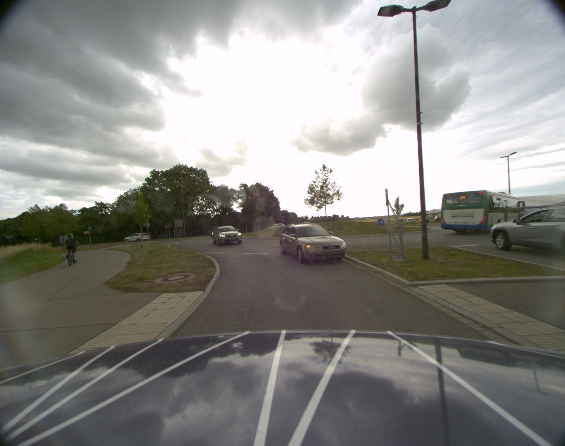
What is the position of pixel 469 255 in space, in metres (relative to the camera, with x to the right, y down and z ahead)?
(6.82, 1.18, 7.38)

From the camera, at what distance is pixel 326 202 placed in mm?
27295

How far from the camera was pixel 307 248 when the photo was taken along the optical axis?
7400mm

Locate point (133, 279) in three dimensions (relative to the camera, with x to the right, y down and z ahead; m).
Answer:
(-4.90, 1.86, 6.76)

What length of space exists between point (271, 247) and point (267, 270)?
6.35m

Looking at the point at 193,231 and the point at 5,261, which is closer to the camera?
the point at 5,261

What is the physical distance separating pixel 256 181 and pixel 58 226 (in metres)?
45.8

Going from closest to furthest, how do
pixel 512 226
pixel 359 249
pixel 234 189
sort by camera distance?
pixel 512 226 < pixel 359 249 < pixel 234 189

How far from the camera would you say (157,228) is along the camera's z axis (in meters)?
47.4

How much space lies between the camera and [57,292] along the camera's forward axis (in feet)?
19.0

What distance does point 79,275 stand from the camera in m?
8.21

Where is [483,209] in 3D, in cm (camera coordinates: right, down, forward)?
(1272, -88, 1289)

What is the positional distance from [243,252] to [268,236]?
329 inches

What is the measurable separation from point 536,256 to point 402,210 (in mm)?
36833

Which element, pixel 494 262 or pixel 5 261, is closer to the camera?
pixel 494 262

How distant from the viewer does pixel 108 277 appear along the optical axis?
7374mm

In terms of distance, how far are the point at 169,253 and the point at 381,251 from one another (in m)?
12.6

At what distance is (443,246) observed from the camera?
10109mm

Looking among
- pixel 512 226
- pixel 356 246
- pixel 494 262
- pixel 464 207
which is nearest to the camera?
pixel 494 262

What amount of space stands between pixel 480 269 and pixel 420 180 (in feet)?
10.0

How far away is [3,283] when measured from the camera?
7.52 m

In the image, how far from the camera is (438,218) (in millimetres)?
14812

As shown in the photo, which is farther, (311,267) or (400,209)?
(400,209)
